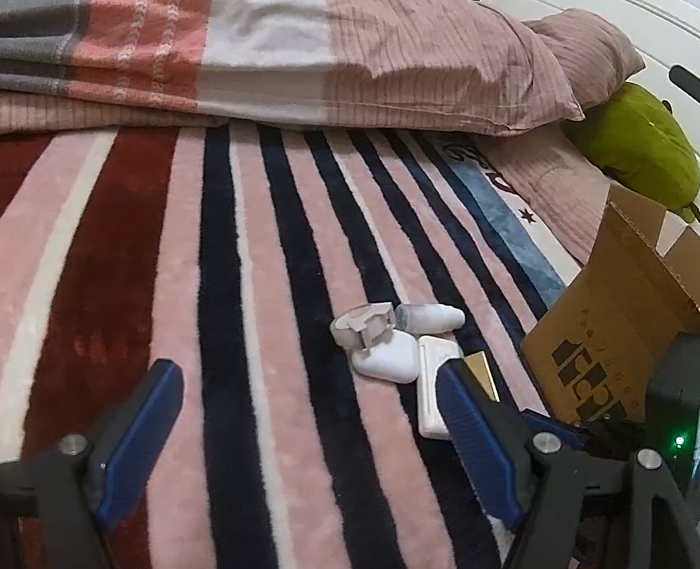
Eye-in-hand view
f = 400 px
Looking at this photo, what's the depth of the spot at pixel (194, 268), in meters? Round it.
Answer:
0.28 meters
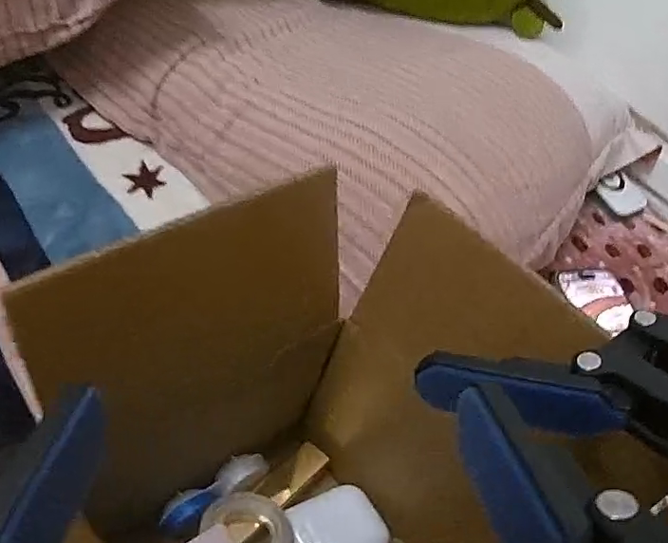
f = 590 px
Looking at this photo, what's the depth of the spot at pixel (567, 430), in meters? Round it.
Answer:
0.15 meters
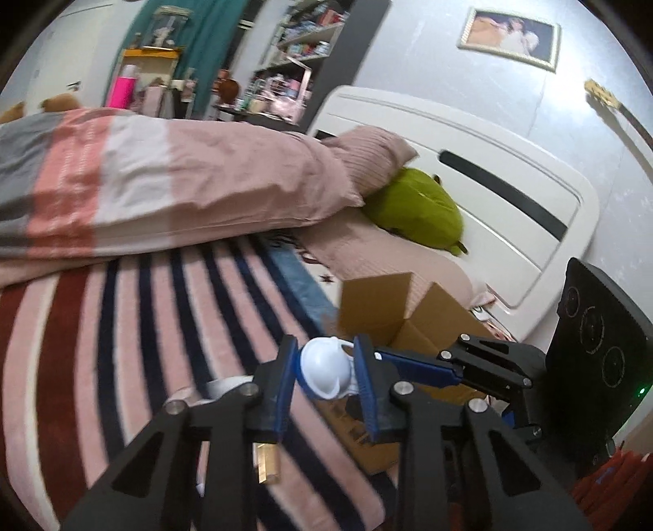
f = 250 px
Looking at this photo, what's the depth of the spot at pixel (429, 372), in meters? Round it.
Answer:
0.12 meters
